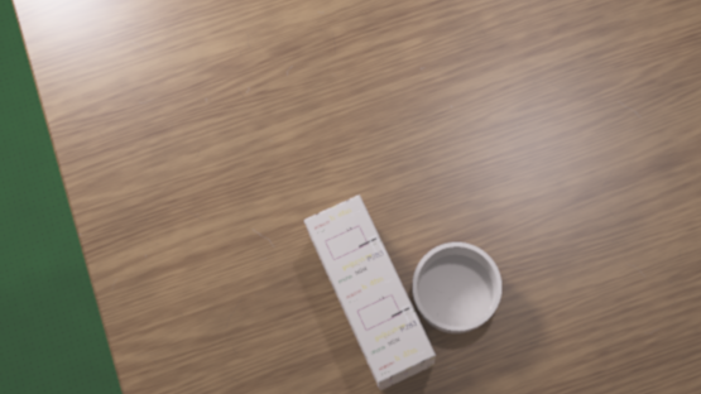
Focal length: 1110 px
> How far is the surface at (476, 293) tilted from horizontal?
0 degrees.
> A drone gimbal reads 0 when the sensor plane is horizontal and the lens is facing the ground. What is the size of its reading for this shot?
15 degrees.
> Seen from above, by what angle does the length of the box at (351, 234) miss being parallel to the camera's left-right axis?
66 degrees.
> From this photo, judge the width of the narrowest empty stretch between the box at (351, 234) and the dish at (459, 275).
6 millimeters.
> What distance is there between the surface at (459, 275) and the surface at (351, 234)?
108 millimeters.
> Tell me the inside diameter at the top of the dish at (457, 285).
65 millimeters.
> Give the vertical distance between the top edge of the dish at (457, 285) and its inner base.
25 millimeters.
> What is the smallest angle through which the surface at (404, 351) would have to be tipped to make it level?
0 degrees.
